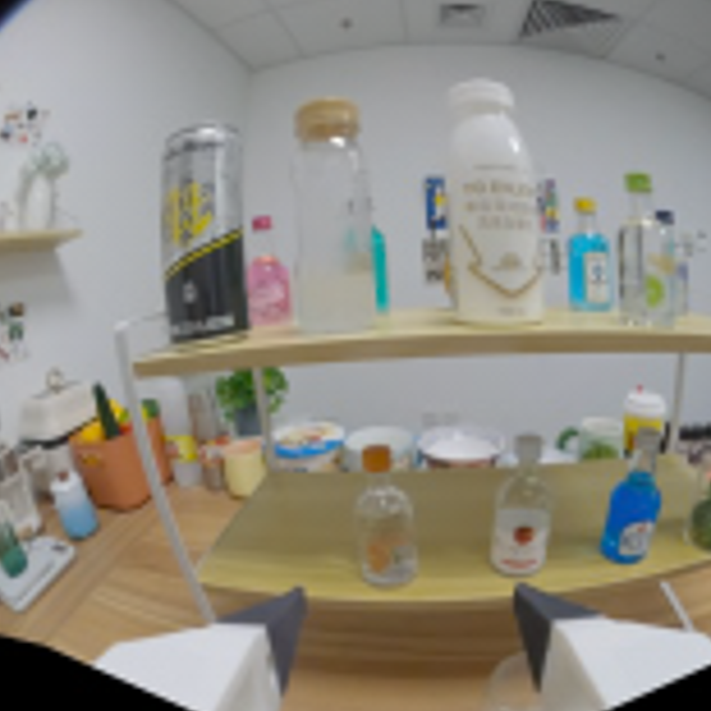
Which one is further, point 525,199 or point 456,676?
point 456,676

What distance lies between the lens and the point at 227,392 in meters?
1.438

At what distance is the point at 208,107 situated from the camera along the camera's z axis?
1554mm

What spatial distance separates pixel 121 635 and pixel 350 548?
13.97 inches

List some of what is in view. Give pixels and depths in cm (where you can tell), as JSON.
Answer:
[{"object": "white kettle", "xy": [52, 410]}, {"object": "blue bottle", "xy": [630, 511], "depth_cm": 20.4}, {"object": "wooden lid", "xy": [327, 116], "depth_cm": 20.2}, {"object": "two-level wooden shelf", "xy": [461, 341], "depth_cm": 18.7}, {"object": "tall white bottle", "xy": [493, 204], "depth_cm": 18.6}, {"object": "orange pot", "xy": [112, 465], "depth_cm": 62.2}]

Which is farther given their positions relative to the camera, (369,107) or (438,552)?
(369,107)

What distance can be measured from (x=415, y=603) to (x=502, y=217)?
23.7 cm

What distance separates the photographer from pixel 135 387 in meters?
0.223

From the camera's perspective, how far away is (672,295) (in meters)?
0.175

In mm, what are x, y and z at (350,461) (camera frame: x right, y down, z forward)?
(-10, 173, 647)

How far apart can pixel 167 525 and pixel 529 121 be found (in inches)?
88.54

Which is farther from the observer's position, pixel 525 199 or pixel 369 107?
pixel 369 107

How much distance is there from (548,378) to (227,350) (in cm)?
201.2

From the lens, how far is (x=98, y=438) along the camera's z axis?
642 millimetres

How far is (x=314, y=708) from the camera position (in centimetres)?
25.9

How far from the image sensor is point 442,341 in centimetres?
18.9

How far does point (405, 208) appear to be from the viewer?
1.905 meters

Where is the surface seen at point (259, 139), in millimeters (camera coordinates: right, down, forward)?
(-563, -1219, 1968)
